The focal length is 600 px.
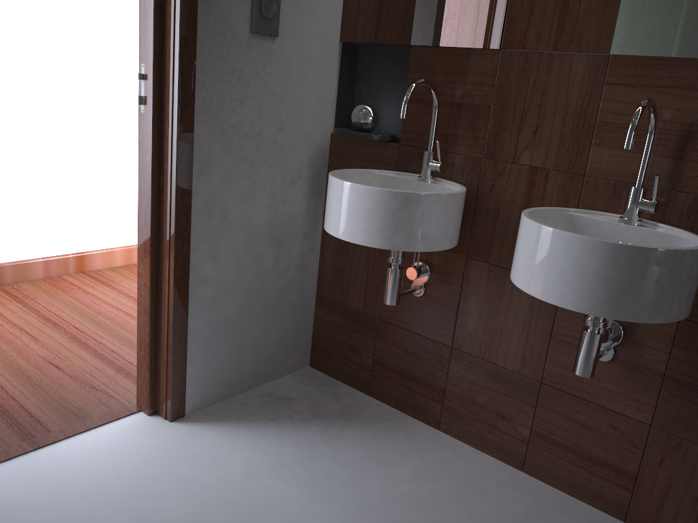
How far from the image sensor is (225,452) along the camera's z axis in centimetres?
187

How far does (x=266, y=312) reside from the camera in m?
2.22

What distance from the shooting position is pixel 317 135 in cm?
219

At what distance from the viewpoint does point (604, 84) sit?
160 centimetres

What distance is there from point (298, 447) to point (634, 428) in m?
1.00

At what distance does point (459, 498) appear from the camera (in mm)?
1773

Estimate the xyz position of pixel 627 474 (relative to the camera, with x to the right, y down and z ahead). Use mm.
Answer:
(789, 606, 1713)

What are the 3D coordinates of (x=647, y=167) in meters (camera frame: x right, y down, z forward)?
(0.75, -0.24, 1.52)

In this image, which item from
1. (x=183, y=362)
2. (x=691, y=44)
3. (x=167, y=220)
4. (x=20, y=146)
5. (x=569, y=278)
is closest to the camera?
(x=569, y=278)

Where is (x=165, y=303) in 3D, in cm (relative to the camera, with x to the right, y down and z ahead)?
(-58, 13, 190)

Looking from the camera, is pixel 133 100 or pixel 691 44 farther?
pixel 133 100

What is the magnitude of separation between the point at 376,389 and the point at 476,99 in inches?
43.5

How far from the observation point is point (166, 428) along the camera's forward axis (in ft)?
6.45

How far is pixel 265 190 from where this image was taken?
6.75ft

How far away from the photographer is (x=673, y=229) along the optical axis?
59.1 inches

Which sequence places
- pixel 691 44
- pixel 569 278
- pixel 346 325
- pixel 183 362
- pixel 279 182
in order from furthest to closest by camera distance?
1. pixel 346 325
2. pixel 279 182
3. pixel 183 362
4. pixel 691 44
5. pixel 569 278

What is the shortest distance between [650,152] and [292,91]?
3.68 feet

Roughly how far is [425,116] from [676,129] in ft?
2.44

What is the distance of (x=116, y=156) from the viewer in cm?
331

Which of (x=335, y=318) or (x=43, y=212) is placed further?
(x=43, y=212)

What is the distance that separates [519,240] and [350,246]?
889 millimetres

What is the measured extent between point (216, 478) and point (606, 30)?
163 centimetres

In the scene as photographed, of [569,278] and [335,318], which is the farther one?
[335,318]
